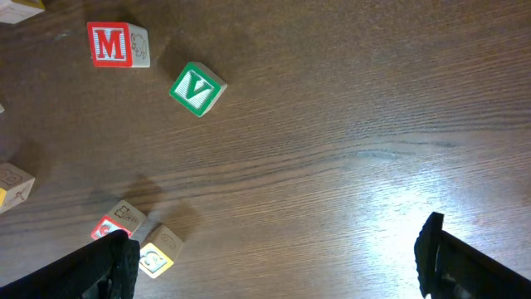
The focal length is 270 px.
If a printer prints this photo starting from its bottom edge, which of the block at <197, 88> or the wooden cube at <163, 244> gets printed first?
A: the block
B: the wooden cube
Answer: B: the wooden cube
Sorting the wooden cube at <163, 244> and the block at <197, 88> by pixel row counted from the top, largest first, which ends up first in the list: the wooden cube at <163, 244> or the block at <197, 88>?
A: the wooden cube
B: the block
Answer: A: the wooden cube
